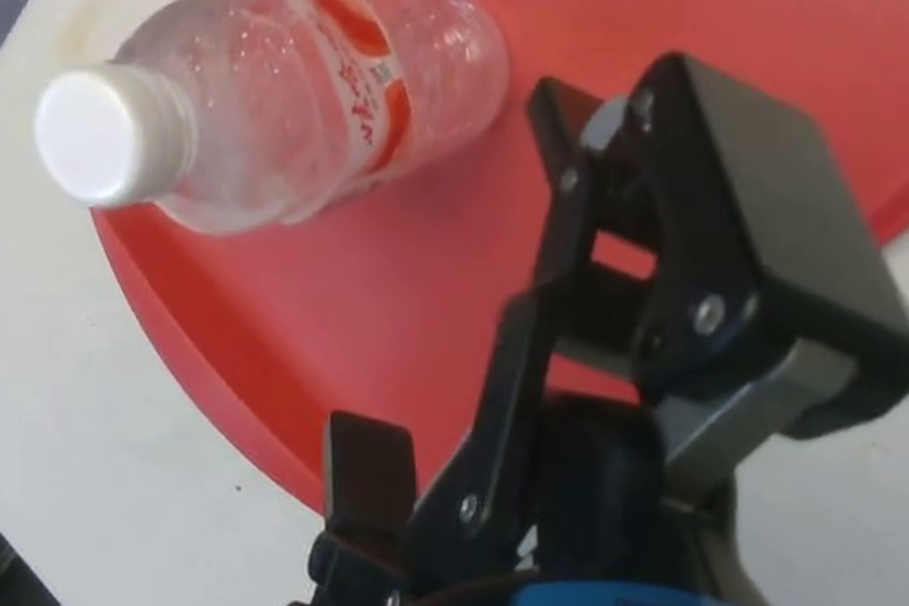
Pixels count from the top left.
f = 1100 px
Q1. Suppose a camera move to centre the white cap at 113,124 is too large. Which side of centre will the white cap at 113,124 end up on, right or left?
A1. Right.

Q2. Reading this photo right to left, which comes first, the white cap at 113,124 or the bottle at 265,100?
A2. The bottle.

